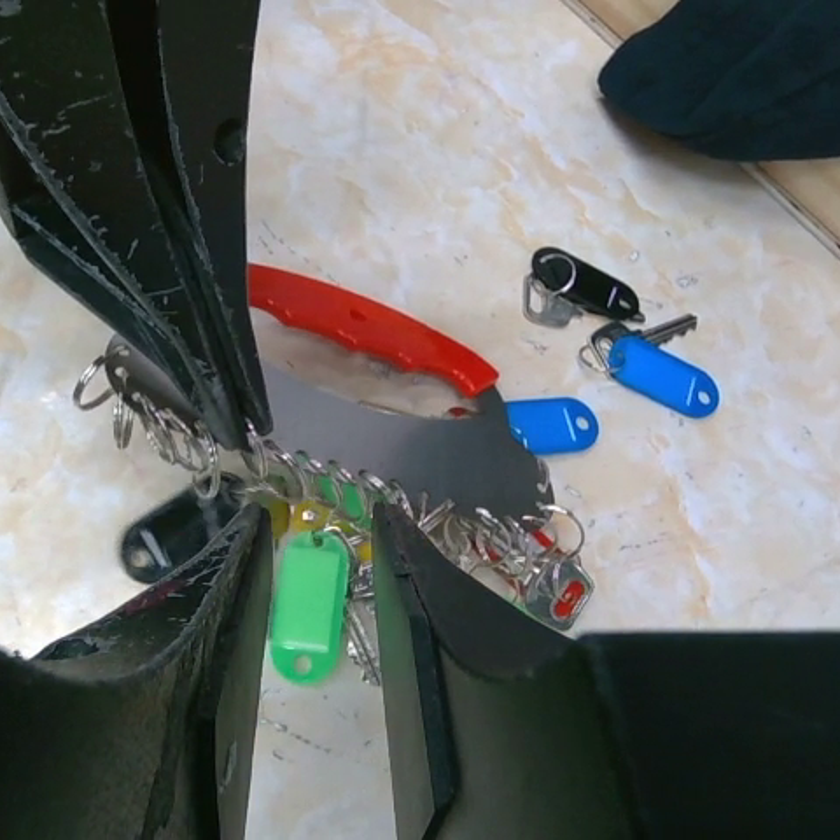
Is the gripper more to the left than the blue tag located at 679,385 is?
Yes.
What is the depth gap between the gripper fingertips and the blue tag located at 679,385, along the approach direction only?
0.106 metres.
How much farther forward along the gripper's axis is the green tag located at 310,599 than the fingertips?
0.018 metres.
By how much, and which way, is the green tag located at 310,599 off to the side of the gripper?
Left by 0.007 metres.
